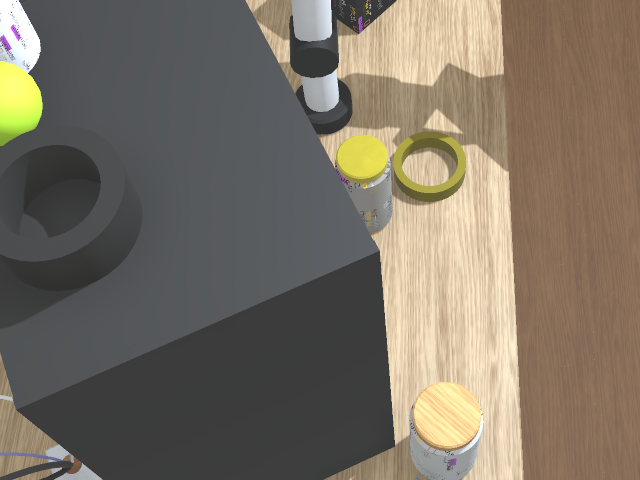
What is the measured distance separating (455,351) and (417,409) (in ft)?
0.642

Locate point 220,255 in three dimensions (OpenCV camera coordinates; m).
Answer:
(-0.071, 0.011, 0.684)

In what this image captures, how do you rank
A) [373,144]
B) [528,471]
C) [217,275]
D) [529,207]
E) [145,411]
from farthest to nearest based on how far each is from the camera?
[529,207] → [528,471] → [373,144] → [145,411] → [217,275]

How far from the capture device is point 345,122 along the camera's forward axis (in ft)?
4.394

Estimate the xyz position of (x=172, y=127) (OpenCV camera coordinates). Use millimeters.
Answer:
(-114, -87, 739)

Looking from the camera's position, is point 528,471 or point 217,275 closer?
point 217,275

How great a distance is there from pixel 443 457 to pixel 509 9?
152.4 cm

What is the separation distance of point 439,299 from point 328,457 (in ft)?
0.888

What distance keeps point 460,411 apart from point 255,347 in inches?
13.77

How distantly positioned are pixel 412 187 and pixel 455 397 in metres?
0.353

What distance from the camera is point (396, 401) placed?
1159 mm

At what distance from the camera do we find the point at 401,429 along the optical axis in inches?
44.99

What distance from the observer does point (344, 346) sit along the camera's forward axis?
0.798m

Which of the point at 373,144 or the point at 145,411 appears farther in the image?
the point at 373,144

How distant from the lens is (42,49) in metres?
0.787

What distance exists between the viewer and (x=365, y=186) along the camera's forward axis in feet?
3.794

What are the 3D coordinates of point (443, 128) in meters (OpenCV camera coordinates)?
(0.173, -0.156, 1.333)

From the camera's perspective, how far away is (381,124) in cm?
134.5

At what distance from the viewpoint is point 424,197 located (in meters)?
1.272

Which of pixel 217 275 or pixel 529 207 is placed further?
pixel 529 207

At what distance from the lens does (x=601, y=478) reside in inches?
69.11

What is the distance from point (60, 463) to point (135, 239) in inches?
19.95

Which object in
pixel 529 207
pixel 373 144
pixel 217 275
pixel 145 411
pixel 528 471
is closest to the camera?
pixel 217 275
